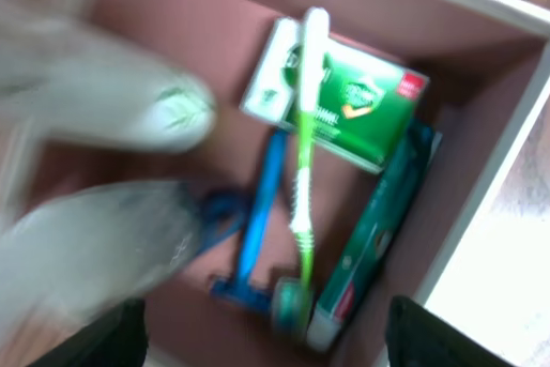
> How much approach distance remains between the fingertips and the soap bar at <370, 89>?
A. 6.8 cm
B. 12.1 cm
B
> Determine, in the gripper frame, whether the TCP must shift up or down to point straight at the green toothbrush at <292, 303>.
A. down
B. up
A
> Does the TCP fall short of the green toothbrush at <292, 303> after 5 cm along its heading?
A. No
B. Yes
B
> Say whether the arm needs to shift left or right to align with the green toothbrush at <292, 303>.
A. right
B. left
A
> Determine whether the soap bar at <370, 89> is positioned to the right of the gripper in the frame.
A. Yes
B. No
A
